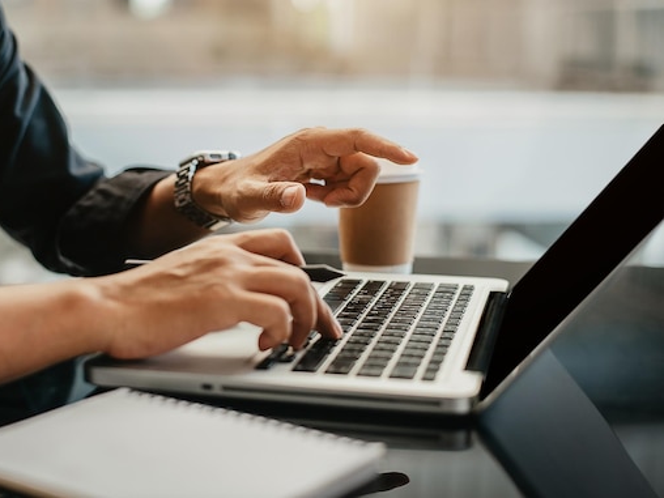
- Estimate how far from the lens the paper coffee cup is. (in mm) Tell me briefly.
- The camera is 1171 millimeters from the paper coffee cup.
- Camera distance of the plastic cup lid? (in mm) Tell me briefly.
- That's 1167 millimeters.
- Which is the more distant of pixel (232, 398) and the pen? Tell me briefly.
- the pen
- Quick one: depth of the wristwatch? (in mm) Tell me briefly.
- The camera is 1233 millimeters from the wristwatch.
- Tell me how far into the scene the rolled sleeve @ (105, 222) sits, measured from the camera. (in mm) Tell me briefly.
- The camera is 1261 millimeters from the rolled sleeve @ (105, 222).
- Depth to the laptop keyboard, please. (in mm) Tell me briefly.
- It's about 932 millimeters away.
